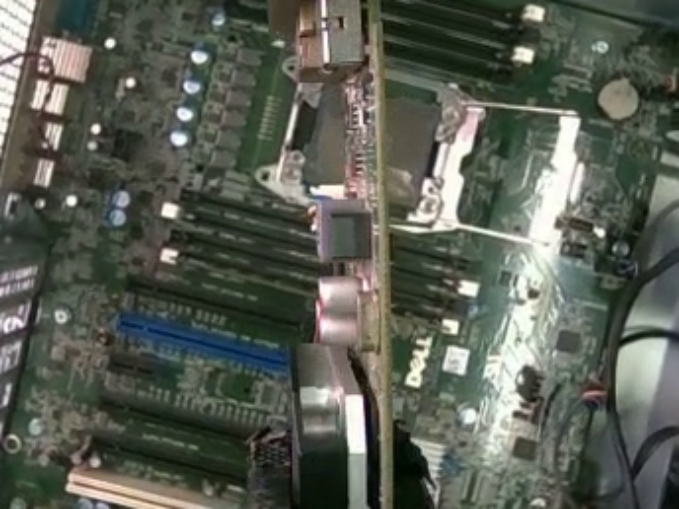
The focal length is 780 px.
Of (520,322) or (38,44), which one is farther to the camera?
(520,322)

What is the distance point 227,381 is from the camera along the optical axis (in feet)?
1.280

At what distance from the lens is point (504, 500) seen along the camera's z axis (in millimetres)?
400

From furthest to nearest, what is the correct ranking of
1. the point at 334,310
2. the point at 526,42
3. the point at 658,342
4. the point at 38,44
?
the point at 658,342 > the point at 526,42 > the point at 38,44 > the point at 334,310

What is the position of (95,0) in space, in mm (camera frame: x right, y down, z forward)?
(-121, -126, 375)

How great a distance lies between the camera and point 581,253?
0.389 m

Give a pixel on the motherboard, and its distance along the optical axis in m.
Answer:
(202,243), 0.382 m

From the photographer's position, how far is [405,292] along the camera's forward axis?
15.31 inches

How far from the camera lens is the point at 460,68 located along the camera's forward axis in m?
0.384

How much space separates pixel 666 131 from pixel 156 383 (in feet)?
0.935

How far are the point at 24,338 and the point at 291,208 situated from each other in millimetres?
147

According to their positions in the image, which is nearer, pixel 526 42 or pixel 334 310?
pixel 334 310

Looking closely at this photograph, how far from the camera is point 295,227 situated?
0.386 m

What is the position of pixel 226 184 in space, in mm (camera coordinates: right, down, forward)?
(-57, -35, 384)

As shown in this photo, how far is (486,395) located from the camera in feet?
1.300

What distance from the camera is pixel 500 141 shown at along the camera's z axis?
389mm

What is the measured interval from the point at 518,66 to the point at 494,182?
0.190ft

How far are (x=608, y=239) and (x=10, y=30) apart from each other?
0.296 meters

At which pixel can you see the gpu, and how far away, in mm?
(336,403), 128 mm
